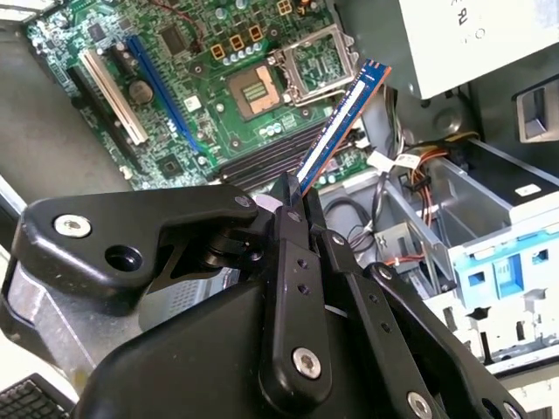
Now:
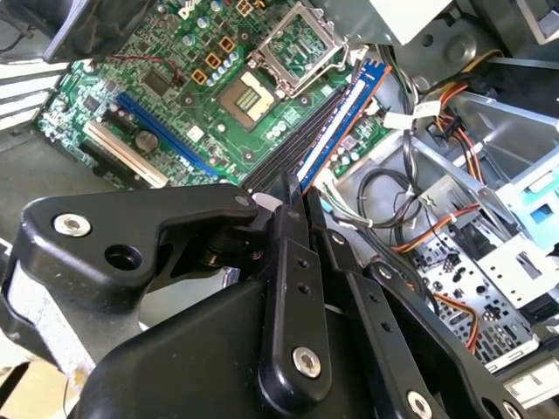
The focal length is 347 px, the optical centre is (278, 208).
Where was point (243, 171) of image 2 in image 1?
[225, 156]
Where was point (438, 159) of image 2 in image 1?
[404, 206]
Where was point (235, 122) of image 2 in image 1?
[235, 107]
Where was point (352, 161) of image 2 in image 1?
[327, 183]
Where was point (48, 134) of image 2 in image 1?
[35, 44]
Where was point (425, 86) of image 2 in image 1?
[410, 141]
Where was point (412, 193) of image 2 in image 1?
[370, 229]
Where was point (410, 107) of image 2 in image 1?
[393, 154]
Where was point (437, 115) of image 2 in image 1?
[413, 169]
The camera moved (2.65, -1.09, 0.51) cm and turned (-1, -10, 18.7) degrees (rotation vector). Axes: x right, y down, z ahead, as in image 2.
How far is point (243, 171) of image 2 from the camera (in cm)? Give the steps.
In image 1: (225, 156)
Lens distortion: small
Corrected for the turn = (225, 156) rotated by (1, 10, -18.7) degrees = (270, 160)
Parallax in x = 270 − 243 = 27 px
Pixels from centre = 270 − 278 = -8 px
Depth = (focal length × move right − pixels from centre × move ahead) / parallax = (347 × 2.65 − (-8) × 0.51) / 27 = (919.55 − (-4.08)) / 27 = 923.63 / 27 = 34.2 cm
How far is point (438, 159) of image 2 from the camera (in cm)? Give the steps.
In image 1: (404, 206)
Lens distortion: small
Corrected for the turn = (404, 206) rotated by (1, 10, -18.7) degrees = (468, 146)
Parallax in x = 468 − 438 = 30 px
Pixels from centre = 468 − 278 = 190 px
Depth = (focal length × move right − pixels from centre × move ahead) / parallax = (347 × 2.65 − 190 × 0.51) / 30 = (919.55 − 96.9) / 30 = 822.65 / 30 = 27.4 cm
